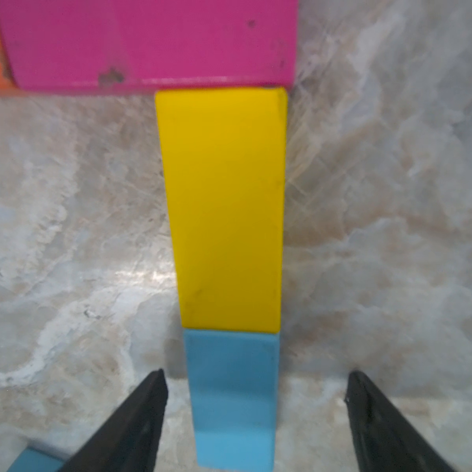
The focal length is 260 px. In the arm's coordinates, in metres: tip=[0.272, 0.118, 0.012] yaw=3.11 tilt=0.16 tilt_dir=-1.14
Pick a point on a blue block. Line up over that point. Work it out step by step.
Blue block: at (233, 405)
Spot straight below the gripper: (262, 387)
Gap right in the picture ≈ -0.009 m
Gap up in the picture ≈ 0.001 m
Picture right, in the arm's axes = (cos(yaw), sin(yaw)) = (cos(3.11), sin(3.11)) = (-1.000, 0.032)
Picture up, in the arm's axes = (-sin(yaw), cos(yaw)) = (-0.032, -1.000)
Move = gap right · picture right + gap up · picture up = -0.009 · (-1.000, 0.032) + 0.001 · (-0.032, -1.000) = (0.009, -0.001) m
Target = tip + move = (0.272, 0.118) + (0.009, -0.001) = (0.281, 0.117) m
Length of the move = √(0.009² + (-0.001)²) = 0.009 m
Lined up to begin with (within 0.02 m)? 0.009 < 0.02, so yes
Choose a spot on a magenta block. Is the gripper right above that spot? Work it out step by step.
Magenta block: at (145, 40)
Spot straight below the gripper: (262, 387)
Gap right in the picture ≈ -0.024 m
Gap up in the picture ≈ 0.096 m
Picture right, in the arm's axes = (cos(yaw), sin(yaw)) = (cos(3.11), sin(3.11)) = (-1.000, 0.032)
Picture up, in the arm's axes = (-sin(yaw), cos(yaw)) = (-0.032, -1.000)
Move = gap right · picture right + gap up · picture up = -0.024 · (-1.000, 0.032) + 0.096 · (-0.032, -1.000) = (0.021, -0.097) m
Target = tip + move = (0.272, 0.118) + (0.021, -0.097) = (0.293, 0.021) m
Length of the move = √(0.021² + (-0.097)²) = 0.099 m
Lined up (within 0.02 m)? 0.099 ≥ 0.02, so no
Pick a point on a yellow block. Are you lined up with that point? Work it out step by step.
Yellow block: at (227, 203)
Spot straight below the gripper: (262, 387)
Gap right in the picture ≈ -0.008 m
Gap up in the picture ≈ 0.064 m
Picture right, in the arm's axes = (cos(yaw), sin(yaw)) = (cos(3.11), sin(3.11)) = (-1.000, 0.032)
Picture up, in the arm's axes = (-sin(yaw), cos(yaw)) = (-0.032, -1.000)
Move = gap right · picture right + gap up · picture up = -0.008 · (-1.000, 0.032) + 0.064 · (-0.032, -1.000) = (0.006, -0.064) m
Target = tip + move = (0.272, 0.118) + (0.006, -0.064) = (0.278, 0.054) m
Length of the move = √(0.006² + (-0.064)²) = 0.064 m
Lined up (within 0.02 m)? 0.064 ≥ 0.02, so no
